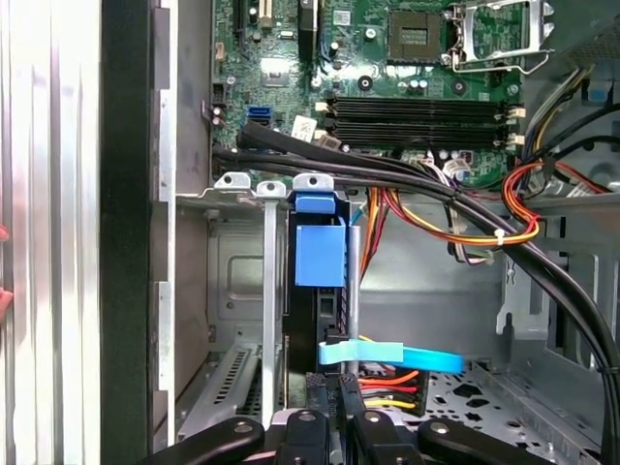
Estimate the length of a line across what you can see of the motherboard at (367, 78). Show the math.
Physical span ≈ 24.4 cm
Opposite edges: (212, 54), (518, 103)
Span in pixels = sqrt((518 - 212)^2 + (103 - 54)^2) = 310 px
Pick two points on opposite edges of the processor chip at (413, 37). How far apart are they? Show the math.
Physical span ≈ 4.0 cm
Opposite edges: (388, 37), (439, 39)
Span in pixels = sqrt((439 - 388)^2 + (39 - 37)^2) = 51 px
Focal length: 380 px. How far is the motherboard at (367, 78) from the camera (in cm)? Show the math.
Depth = focal length * physical span / span in pixels = 380 * 24.4 / 310 = 29.9 cm
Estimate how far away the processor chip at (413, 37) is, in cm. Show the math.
Depth = focal length * physical span / span in pixels = 380 * 4.0 / 51 = 29.8 cm
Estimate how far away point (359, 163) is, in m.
0.23
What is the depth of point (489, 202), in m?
0.30
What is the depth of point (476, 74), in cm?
30.1
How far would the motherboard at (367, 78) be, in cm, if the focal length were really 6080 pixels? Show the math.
Depth = focal length * physical span / span in pixels = 6080 * 24.4 / 310 = 478.6 cm
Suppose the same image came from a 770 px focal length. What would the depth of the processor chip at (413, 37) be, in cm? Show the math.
Depth = focal length * physical span / span in pixels = 770 * 4.0 / 51 = 60.4 cm
